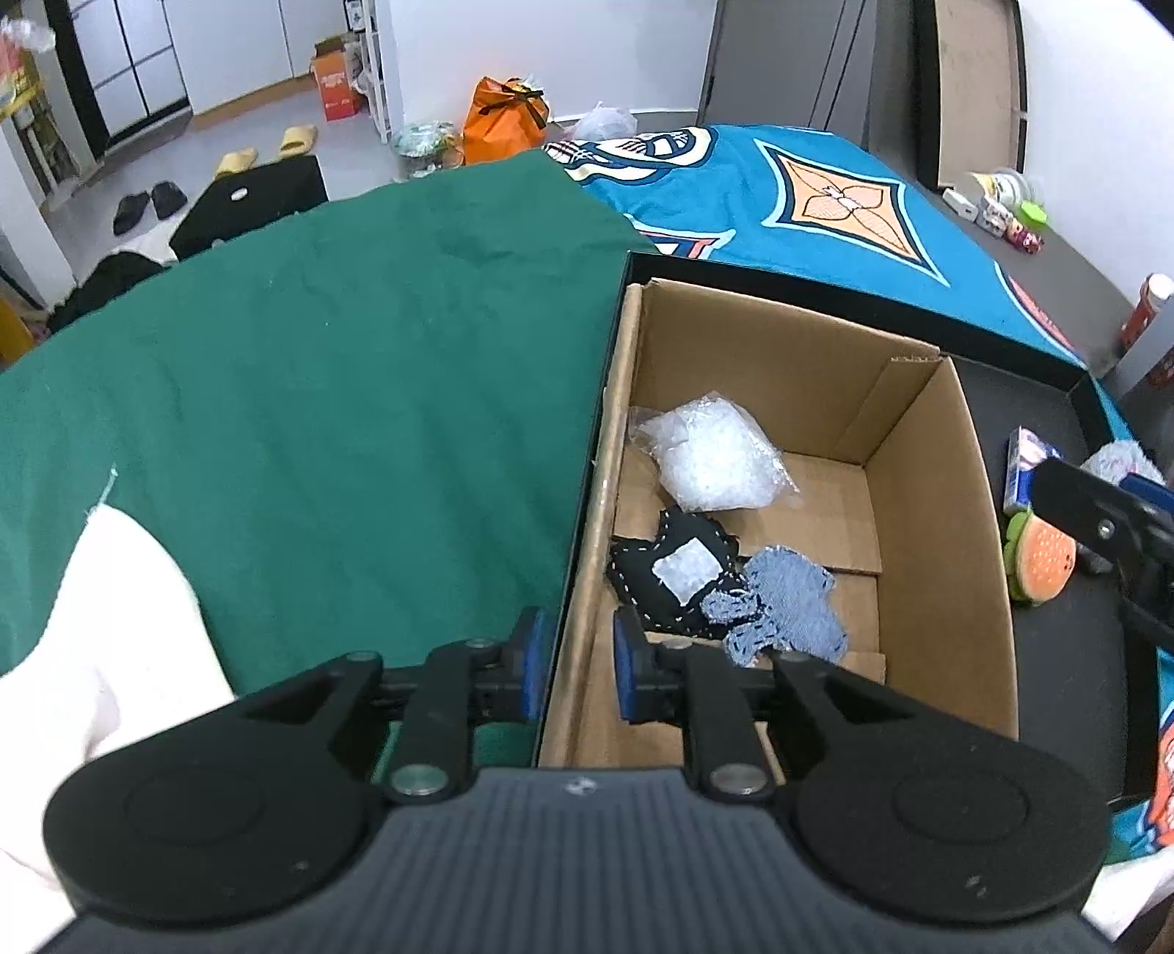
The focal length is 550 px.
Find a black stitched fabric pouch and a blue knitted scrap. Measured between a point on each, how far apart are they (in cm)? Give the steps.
Black stitched fabric pouch: pixel (672, 580), depth ≈ 22.3 cm
Blue knitted scrap: pixel (793, 610), depth ≈ 21.1 cm
Gap in the image plane ≈ 5.2 cm
Depth gap = 22.3 − 21.1 = 1.2 cm
Distance = √(gap in the image plane² + depth gap²) = √(5.2² + 1.2²) = 5.3 cm
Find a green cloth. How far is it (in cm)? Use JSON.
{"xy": [331, 368], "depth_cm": 31.5}
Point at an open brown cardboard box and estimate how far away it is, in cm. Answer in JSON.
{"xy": [808, 323], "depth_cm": 21.3}
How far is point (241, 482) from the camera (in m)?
0.274
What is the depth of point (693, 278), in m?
0.342
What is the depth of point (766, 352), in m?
0.230
